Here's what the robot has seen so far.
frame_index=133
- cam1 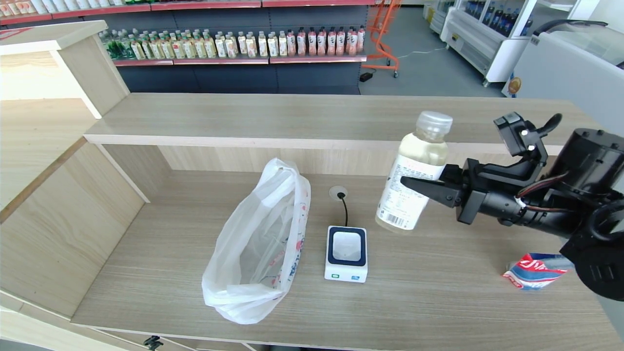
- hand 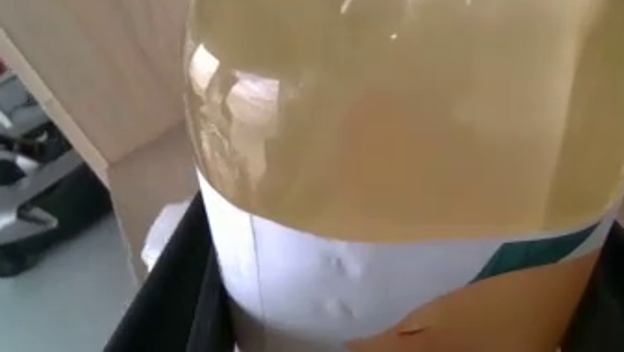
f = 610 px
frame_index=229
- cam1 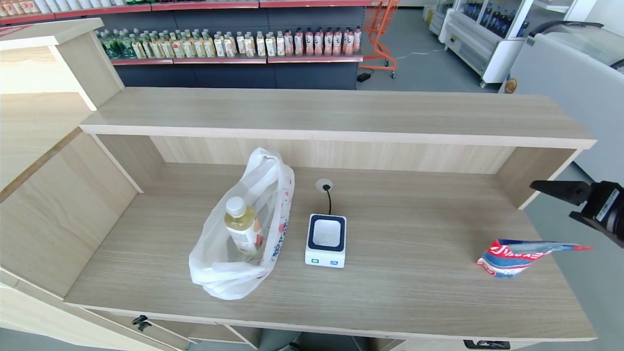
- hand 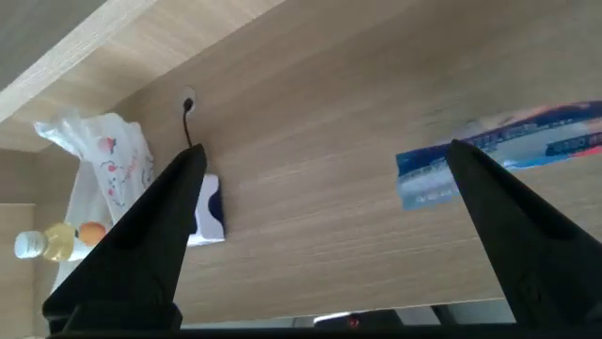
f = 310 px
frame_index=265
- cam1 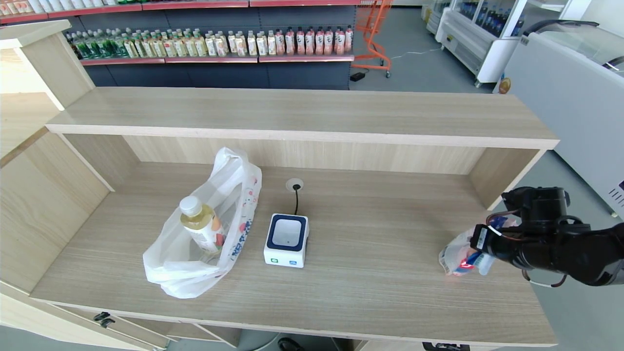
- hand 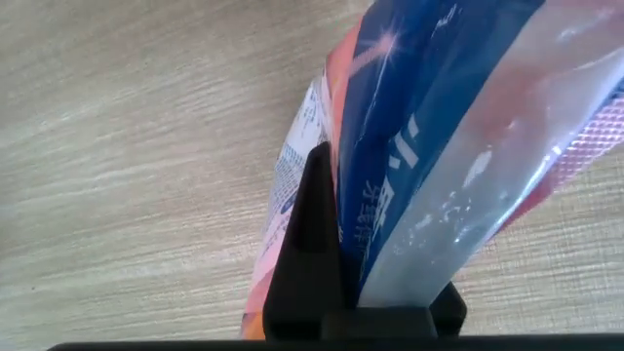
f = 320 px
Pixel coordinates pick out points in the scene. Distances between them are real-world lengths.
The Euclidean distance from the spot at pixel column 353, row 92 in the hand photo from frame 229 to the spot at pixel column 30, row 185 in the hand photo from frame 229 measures 0.87 m.
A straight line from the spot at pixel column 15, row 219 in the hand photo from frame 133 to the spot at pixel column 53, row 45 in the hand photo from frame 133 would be 1.37 m long.
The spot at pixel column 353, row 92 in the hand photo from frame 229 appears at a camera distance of 0.44 m.
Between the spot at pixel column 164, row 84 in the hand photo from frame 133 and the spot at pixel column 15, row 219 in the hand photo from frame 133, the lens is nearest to the spot at pixel column 164, row 84 in the hand photo from frame 133.
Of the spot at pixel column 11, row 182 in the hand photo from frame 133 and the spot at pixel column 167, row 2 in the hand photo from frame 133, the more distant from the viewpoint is the spot at pixel column 11, row 182 in the hand photo from frame 133.
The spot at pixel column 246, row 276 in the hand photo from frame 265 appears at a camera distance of 0.25 m.
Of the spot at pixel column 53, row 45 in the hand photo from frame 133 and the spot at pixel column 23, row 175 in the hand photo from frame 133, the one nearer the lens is the spot at pixel column 53, row 45 in the hand photo from frame 133.
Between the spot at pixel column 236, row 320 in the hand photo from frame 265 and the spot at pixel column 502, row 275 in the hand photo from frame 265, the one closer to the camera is the spot at pixel column 502, row 275 in the hand photo from frame 265.
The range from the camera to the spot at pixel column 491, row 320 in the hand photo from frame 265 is 0.22 m.
